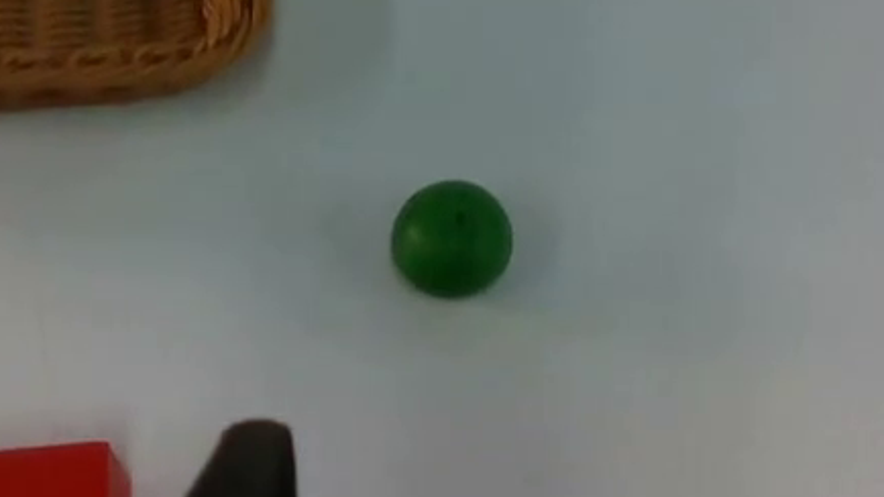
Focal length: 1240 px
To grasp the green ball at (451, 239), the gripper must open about 44 millimetres.
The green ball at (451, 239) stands 36 millimetres high.
